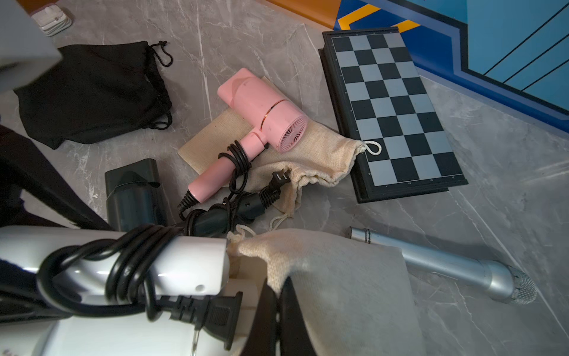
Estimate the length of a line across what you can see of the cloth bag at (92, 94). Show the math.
Physical size ~ 17.9 cm
Opposite edges: (82, 44), (101, 140)
Apparent size = sqrt((101 - 82)**2 + (140 - 44)**2) = 98 px
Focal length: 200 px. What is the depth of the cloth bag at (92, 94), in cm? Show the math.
Distance = focal length * physical size / apparent size = 200 * 17.9 / 98 = 36.5 cm
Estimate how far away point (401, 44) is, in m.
0.393
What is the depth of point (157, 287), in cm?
10.8
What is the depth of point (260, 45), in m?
0.429
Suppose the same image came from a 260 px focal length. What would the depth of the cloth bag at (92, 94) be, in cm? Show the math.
Distance = focal length * physical size / apparent size = 260 * 17.9 / 98 = 47.5 cm
